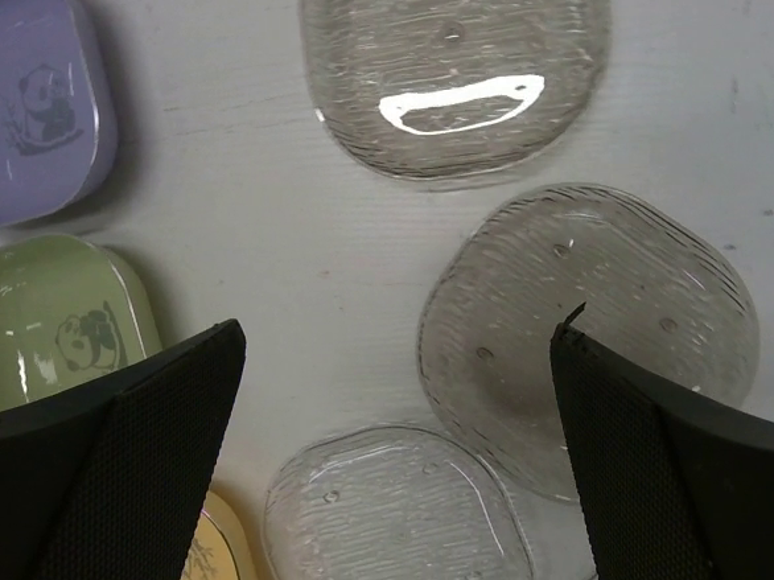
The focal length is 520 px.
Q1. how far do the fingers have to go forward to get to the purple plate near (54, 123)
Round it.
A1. 0.19 m

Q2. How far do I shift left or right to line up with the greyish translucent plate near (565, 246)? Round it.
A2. right 0.08 m

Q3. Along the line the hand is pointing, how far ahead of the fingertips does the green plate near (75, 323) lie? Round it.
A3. 0.10 m

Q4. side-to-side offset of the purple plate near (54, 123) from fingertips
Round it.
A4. left 0.22 m

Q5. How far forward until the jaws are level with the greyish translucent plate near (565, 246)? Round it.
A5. 0.09 m

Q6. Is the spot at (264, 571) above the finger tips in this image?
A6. no

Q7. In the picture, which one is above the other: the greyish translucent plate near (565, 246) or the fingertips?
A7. the greyish translucent plate near (565, 246)

